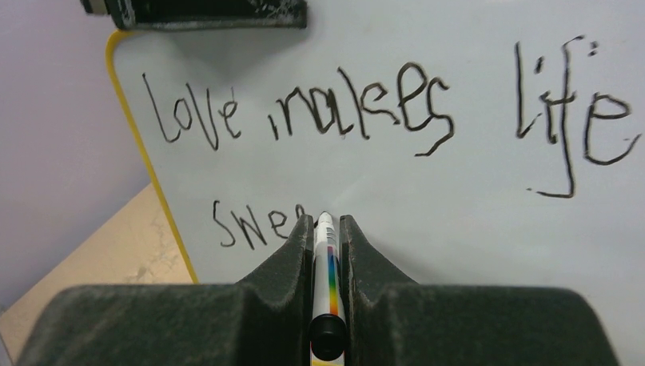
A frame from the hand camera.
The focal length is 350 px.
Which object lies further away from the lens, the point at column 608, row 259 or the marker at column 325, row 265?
It's the point at column 608, row 259.
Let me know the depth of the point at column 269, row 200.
Around 237 millimetres.
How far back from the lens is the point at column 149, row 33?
I'd estimate 222 millimetres.
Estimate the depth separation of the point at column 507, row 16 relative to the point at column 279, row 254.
41 millimetres, approximately.
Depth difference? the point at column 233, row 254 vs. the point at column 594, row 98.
132 millimetres behind.
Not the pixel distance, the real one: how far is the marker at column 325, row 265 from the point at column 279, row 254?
20 millimetres
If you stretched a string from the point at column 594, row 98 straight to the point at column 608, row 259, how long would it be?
It comes to 80 millimetres.
